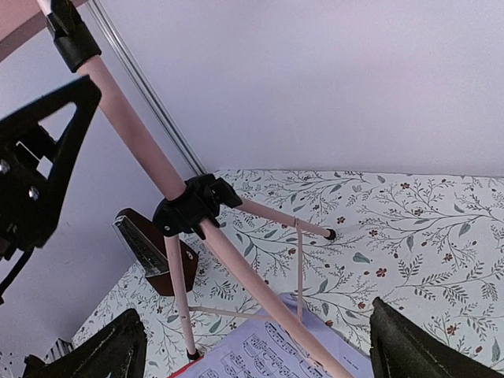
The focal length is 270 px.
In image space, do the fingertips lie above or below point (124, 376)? above
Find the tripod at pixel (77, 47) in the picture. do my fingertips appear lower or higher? lower
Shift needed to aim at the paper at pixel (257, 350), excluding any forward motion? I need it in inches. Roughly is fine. right by 0 in, down by 11 in
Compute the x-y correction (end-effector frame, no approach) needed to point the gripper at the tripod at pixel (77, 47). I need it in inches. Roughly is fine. left by 4 in, up by 4 in
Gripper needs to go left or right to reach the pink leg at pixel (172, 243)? left
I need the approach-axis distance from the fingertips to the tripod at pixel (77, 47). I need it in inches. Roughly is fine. 3 in
